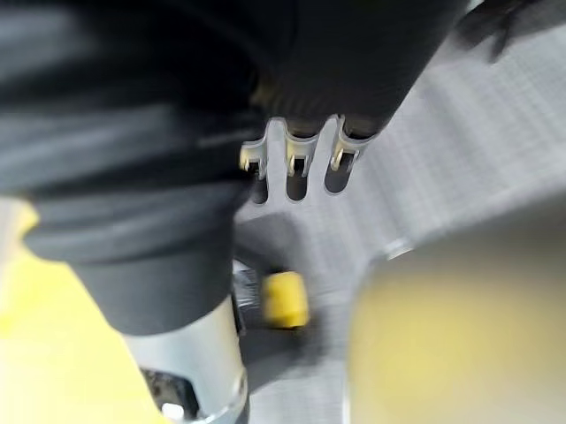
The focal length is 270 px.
How far is the spot at pixel <300, 294> from where the picture was taken?

approx. 58.4 cm

Which is the more distant of the spot at pixel <225, 375> and the spot at pixel <381, 175>?

the spot at pixel <381, 175>

distance from camera to the spot at pixel <387, 235>?

approx. 58.5 cm

Which is the more distant of the spot at pixel <318, 326> and the spot at pixel <171, 283>?

the spot at pixel <318, 326>

Depth of the spot at pixel <282, 202> from the viewer?

approx. 73.1 cm

